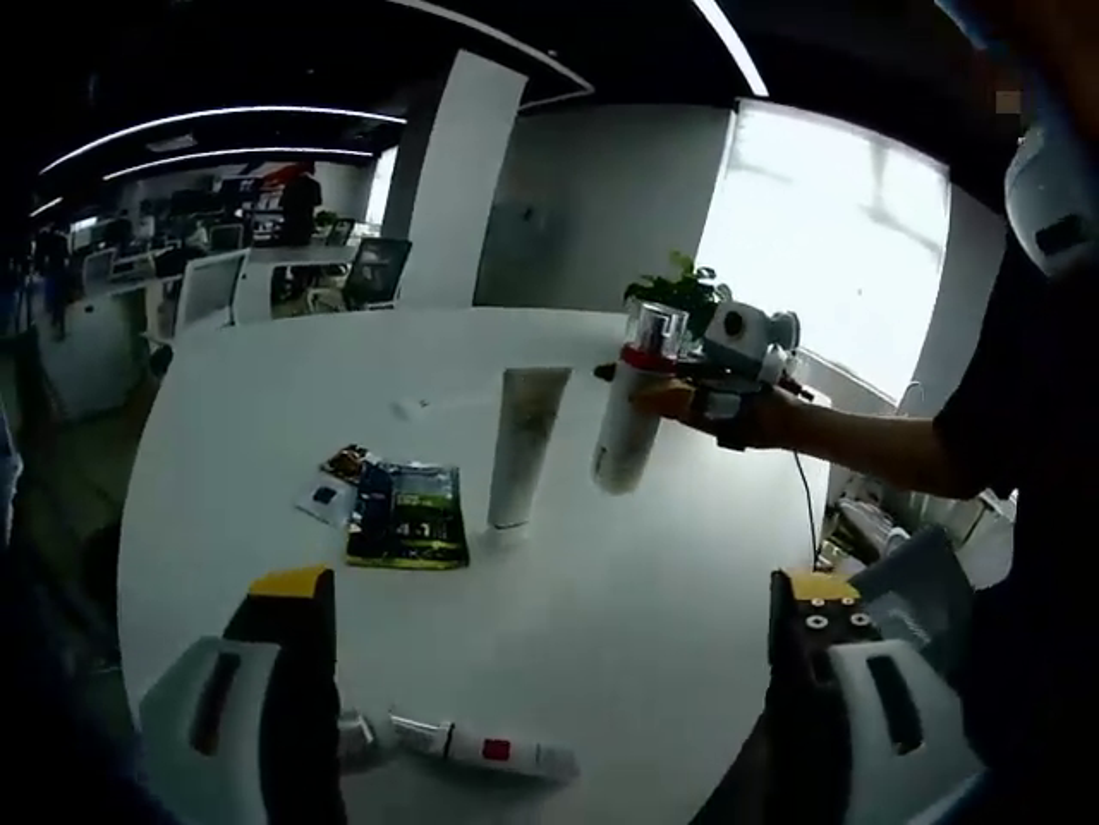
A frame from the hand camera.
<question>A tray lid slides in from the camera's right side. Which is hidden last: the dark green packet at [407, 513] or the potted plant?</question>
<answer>The dark green packet</answer>
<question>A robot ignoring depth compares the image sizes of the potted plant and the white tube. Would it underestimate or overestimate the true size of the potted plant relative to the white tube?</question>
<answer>Underestimate</answer>
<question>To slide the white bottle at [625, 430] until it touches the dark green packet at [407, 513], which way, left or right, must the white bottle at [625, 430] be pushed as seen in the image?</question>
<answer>Left</answer>
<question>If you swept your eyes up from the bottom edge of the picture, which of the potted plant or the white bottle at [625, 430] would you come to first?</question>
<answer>The white bottle</answer>
